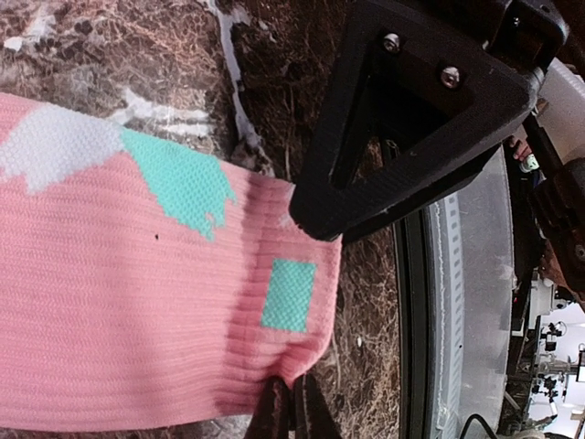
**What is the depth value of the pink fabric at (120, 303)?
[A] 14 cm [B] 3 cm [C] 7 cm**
[C] 7 cm

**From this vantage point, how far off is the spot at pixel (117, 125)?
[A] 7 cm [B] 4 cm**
[A] 7 cm

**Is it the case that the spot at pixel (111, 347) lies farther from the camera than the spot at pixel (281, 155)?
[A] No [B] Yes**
[A] No

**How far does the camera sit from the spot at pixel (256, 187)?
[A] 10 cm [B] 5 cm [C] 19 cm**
[A] 10 cm

